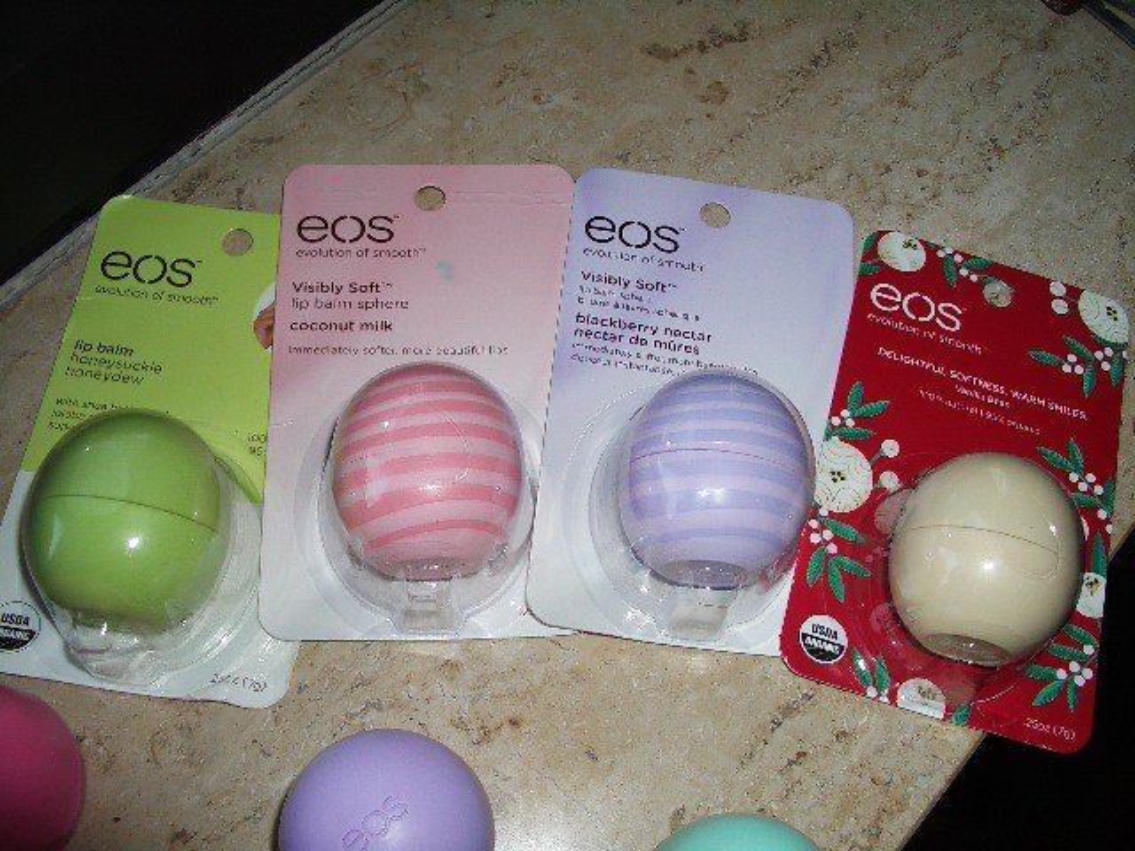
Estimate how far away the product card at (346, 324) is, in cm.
25.3
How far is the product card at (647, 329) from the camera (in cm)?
25.8
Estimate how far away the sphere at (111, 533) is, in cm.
23.8
